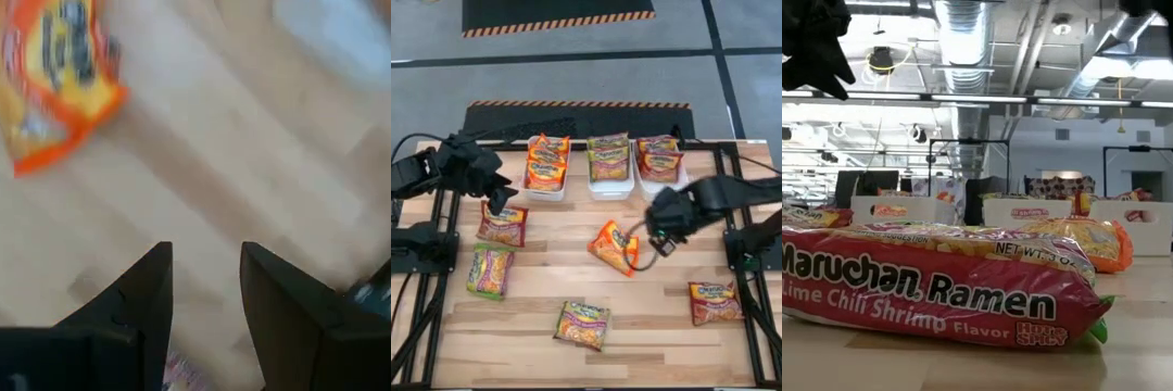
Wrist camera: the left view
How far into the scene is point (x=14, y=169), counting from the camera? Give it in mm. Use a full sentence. Along the camera's viewing axis, point (x=14, y=169) is 276 mm out.
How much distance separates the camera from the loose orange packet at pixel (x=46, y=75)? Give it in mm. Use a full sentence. Along the camera's viewing axis, the loose orange packet at pixel (x=46, y=75) is 242 mm out.
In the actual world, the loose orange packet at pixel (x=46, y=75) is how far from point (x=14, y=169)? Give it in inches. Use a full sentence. Point (x=14, y=169) lies at a distance from the loose orange packet at pixel (x=46, y=75) of about 3.3 in.
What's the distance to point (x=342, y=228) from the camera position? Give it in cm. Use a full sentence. Along the camera's viewing axis, point (x=342, y=228) is 34.7 cm out.
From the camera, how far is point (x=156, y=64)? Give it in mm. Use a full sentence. From where the picture was taken, point (x=156, y=64) is about 295 mm away.
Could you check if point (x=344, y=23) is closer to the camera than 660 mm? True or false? True.
